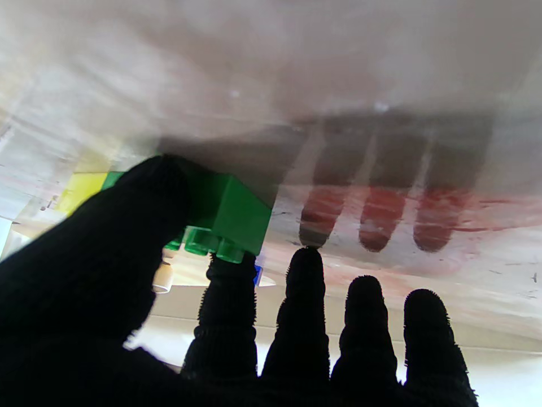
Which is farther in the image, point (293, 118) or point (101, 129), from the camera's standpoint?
point (101, 129)

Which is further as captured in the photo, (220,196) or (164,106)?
(220,196)

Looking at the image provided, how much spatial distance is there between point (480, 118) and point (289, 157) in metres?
0.04

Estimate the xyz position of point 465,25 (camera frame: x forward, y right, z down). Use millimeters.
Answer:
(40, 26, -24)

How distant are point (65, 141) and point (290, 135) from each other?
8.9 cm

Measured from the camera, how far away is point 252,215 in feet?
0.37

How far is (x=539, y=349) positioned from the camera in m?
0.33

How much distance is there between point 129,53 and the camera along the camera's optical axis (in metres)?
0.06

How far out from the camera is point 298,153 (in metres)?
0.08

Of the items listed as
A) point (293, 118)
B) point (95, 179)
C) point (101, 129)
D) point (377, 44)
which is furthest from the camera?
point (95, 179)

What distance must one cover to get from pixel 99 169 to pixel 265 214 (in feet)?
0.25

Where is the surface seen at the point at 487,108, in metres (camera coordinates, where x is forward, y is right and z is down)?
(0.052, 0.037, -0.016)

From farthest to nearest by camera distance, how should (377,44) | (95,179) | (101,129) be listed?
1. (95,179)
2. (101,129)
3. (377,44)

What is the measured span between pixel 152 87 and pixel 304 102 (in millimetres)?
35

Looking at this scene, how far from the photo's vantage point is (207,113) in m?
0.07

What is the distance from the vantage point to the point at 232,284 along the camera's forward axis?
133mm

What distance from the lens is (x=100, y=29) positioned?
5.7 centimetres

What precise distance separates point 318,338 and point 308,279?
2.9cm

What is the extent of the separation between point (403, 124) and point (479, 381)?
407mm

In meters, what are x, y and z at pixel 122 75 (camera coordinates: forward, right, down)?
(0.069, -0.032, -0.028)

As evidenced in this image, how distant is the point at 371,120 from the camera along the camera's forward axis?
6.2cm

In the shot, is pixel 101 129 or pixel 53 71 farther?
pixel 101 129

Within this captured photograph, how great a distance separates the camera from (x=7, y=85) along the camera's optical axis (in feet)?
0.28
